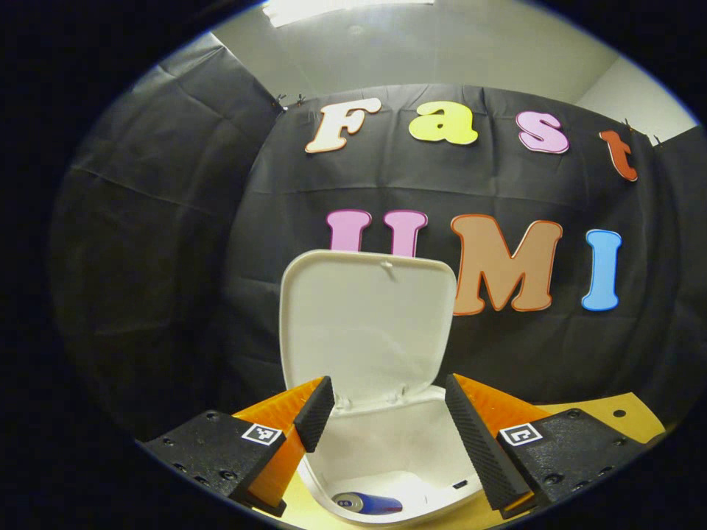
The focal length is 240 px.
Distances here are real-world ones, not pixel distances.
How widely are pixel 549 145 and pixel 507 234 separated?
393 mm

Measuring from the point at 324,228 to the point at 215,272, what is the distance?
0.448 m

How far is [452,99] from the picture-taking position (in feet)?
1.858

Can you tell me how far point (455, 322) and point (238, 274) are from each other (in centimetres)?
74.0

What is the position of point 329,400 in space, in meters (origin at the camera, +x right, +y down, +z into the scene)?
(-0.020, 0.102, 0.130)

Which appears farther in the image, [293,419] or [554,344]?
[554,344]

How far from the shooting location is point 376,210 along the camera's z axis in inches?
25.27

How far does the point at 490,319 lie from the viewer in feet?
1.688

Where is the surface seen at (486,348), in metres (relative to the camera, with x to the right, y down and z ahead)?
(0.349, 0.260, 0.515)

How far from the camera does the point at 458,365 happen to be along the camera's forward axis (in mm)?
546

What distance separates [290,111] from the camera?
2.785 ft

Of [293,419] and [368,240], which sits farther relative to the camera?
[368,240]

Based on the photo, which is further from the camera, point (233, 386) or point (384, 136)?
point (233, 386)

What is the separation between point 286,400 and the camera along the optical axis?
10.6 cm

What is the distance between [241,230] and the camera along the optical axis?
794 millimetres

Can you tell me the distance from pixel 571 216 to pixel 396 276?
603 mm

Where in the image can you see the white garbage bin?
(394,460)

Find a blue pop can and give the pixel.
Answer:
(368, 503)

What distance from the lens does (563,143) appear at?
400mm
